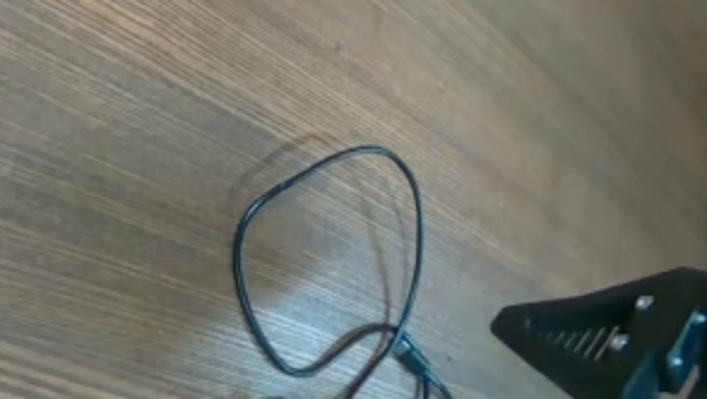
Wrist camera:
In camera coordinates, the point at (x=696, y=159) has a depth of 0.78m.
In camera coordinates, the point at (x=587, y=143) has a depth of 0.61m.
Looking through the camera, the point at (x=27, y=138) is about 0.28m away.
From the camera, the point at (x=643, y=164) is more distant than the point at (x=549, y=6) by 0.10m.
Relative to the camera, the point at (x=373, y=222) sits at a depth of 0.42m.
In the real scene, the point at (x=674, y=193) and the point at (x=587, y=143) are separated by 0.17m, point to point.
